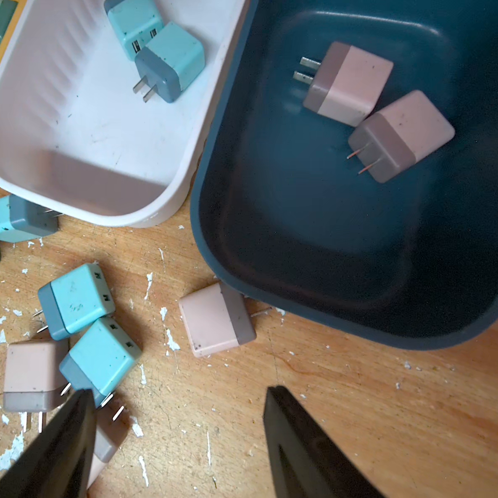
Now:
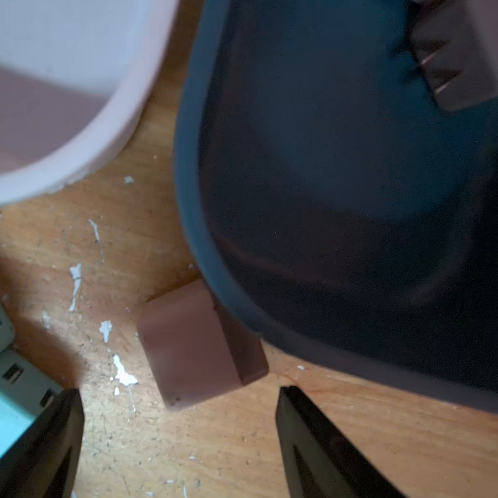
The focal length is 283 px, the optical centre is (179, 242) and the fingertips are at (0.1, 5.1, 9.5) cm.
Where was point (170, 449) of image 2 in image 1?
[199, 400]
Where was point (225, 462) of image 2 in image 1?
[237, 417]
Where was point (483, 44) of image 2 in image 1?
[379, 146]
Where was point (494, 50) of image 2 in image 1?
[386, 149]
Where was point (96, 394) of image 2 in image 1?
[154, 353]
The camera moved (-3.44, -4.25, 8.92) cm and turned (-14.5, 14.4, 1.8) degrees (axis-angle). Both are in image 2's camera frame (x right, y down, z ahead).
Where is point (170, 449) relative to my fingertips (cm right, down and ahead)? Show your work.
Same point in image 1: (199, 400)
Lens distortion: small
Without the rotation = (199, 400) rotated by (14.5, -14.4, -1.8) degrees = (132, 318)
Disparity in y = 318 - 449 = -131 px
Pixels from centre = 318 - 242 = 76 px
Depth = (focal length × move down - pixels from centre × move ahead) / disparity = (283 × (-4.25) - 76 × 8.92) / (-131) = (-1202.75 - 677.92) / (-131) = -1880.67 / (-131) = 14.4 cm
Right of the camera ≈ -0.5 cm
Down from the camera ≈ 9.8 cm
From the fingertips = (right, down, depth) - fingertips = (-0.5, 9.8, 14.4) - (0.1, 5.1, 9.5) = (-0.6, 4.7, 4.9) cm
Between the fingers? no
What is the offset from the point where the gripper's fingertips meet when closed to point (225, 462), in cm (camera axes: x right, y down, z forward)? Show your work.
Same point in image 1: (237, 417)
Lens distortion: small
Without the rotation = (237, 417) rotated by (14.5, -14.4, -1.8) degrees = (166, 327)
Disparity in y = 327 - 462 = -135 px
Pixels from centre = 327 - 242 = 85 px
Depth = (focal length × move down - pixels from centre × move ahead) / disparity = (283 × (-4.25) - 85 × 8.92) / (-135) = (-1202.75 - 758.2) / (-135) = -1960.95 / (-135) = 14.5 cm
Right of the camera ≈ 2.4 cm
Down from the camera ≈ 10.5 cm
From the fingertips = (right, down, depth) - fingertips = (2.4, 10.5, 14.5) - (0.1, 5.1, 9.5) = (2.3, 5.4, 5.0) cm
Between the fingers? no
